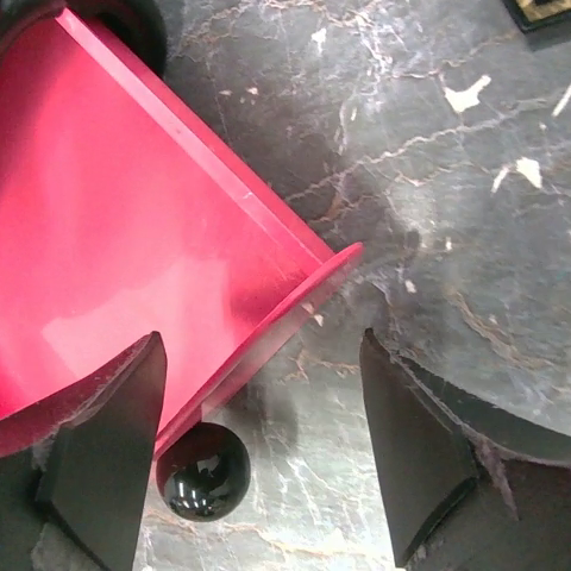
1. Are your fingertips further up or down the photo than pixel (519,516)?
Up
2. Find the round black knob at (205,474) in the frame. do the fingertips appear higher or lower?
Higher
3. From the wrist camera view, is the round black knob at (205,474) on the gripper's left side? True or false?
True
